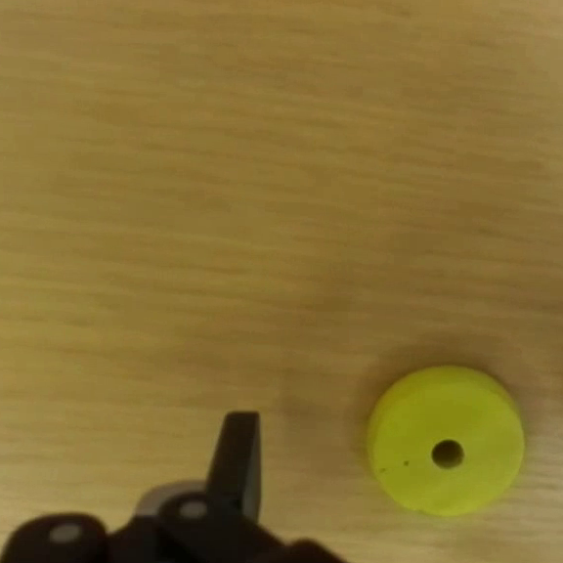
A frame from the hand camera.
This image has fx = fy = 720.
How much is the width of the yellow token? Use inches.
About 1.4 inches.
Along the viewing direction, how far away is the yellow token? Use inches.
6.4 inches, roughly.
